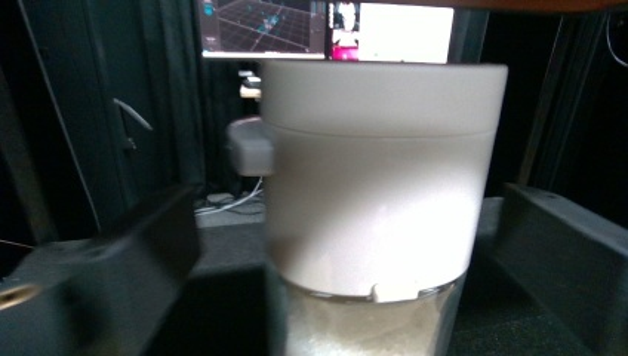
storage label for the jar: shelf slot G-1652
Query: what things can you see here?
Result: a lidded container, gripper jaws, lit screens, cables, dark curtains
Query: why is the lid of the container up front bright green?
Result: it's not green, it's white
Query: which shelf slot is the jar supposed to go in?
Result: the jar should go in shelf slot G-1652.
Query: Report the depth value at pixel (120, 42). Use metres. Use a full sentence.
Result: From the lens, pixel (120, 42) is about 1.31 metres away.
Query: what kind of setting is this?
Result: a dim space with dark curtains
